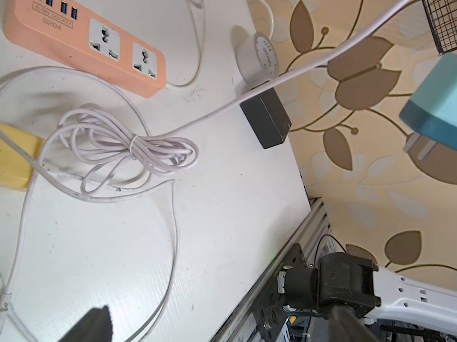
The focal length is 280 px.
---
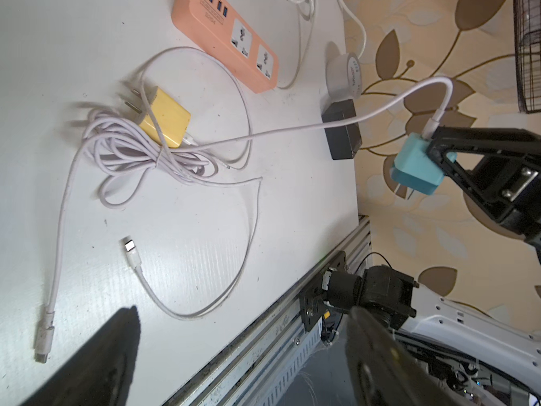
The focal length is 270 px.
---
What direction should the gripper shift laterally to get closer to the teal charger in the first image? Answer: right
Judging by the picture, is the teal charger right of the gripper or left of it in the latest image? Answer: right
